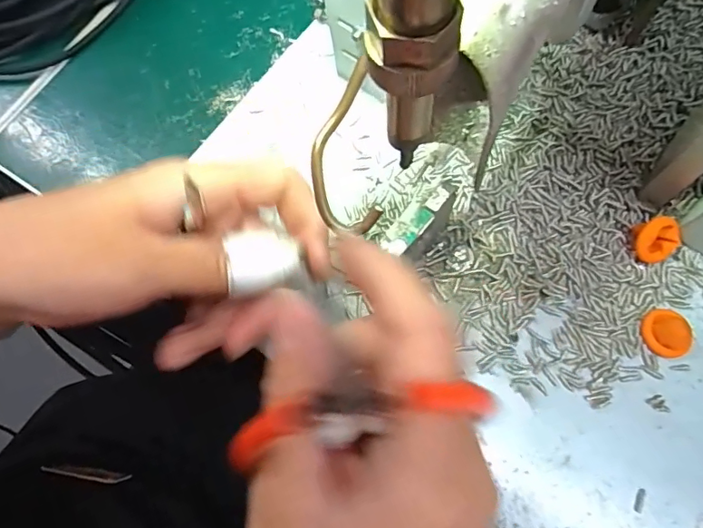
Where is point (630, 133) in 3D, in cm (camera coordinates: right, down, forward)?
(13.3, -6.2, 24.3)

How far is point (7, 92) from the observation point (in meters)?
0.305

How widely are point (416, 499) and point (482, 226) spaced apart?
14.6 centimetres

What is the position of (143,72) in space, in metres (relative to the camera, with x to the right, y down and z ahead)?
(-0.120, -0.111, 0.294)

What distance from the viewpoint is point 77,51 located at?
0.997 ft

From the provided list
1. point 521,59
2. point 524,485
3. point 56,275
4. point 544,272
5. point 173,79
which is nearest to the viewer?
point 521,59

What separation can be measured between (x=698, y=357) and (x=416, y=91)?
0.184m

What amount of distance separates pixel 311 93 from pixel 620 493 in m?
0.237

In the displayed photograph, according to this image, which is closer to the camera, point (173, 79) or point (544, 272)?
point (544, 272)

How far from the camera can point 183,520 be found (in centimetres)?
31.6

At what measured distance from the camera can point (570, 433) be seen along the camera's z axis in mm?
207

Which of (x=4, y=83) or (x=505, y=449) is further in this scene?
(x=4, y=83)

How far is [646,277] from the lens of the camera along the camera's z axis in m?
0.223

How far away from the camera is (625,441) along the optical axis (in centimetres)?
20.4

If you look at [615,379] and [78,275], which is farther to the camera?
[615,379]

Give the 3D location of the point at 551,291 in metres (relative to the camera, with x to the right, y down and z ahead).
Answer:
(0.088, 0.012, 0.223)

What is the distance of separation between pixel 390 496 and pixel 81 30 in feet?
1.050

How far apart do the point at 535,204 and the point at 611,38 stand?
100mm

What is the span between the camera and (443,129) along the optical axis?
6.73 inches

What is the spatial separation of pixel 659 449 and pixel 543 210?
0.109m

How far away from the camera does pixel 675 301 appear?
0.720 feet

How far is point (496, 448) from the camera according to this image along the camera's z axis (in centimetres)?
20.8

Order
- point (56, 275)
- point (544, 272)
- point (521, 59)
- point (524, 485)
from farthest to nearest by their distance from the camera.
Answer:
point (544, 272), point (524, 485), point (56, 275), point (521, 59)
